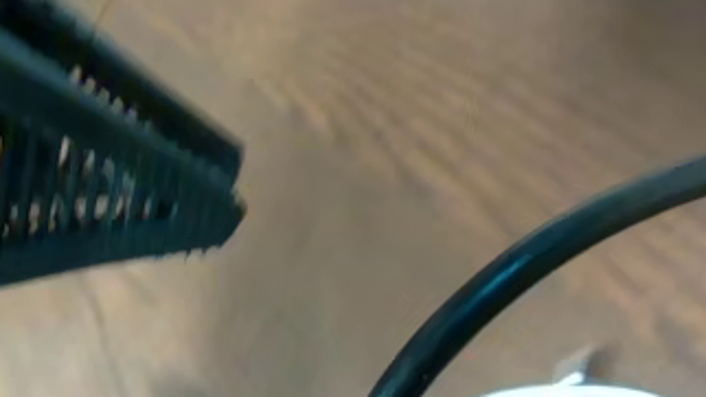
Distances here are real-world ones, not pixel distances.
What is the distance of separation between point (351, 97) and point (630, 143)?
196 millimetres

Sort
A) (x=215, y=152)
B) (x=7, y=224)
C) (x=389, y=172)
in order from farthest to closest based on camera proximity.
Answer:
1. (x=389, y=172)
2. (x=215, y=152)
3. (x=7, y=224)

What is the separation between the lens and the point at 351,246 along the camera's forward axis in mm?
421

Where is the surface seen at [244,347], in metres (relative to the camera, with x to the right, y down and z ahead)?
(-0.071, 0.097, 0.454)

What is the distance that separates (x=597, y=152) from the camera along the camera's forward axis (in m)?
0.334

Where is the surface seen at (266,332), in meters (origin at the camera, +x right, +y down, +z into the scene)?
(-0.055, 0.085, 0.446)

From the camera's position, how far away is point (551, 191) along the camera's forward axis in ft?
1.124

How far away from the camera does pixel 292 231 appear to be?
46.3cm

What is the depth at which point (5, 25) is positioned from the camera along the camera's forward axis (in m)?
0.196

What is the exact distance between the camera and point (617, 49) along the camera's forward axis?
1.140 feet

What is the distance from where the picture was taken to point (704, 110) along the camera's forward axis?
30.7 centimetres

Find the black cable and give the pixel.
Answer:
(568, 237)

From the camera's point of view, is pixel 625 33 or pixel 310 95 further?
pixel 310 95

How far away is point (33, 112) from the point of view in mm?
148

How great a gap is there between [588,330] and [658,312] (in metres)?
0.030

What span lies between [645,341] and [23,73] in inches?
9.70

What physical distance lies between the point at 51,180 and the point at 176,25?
1.887 ft

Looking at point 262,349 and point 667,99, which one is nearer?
point 667,99
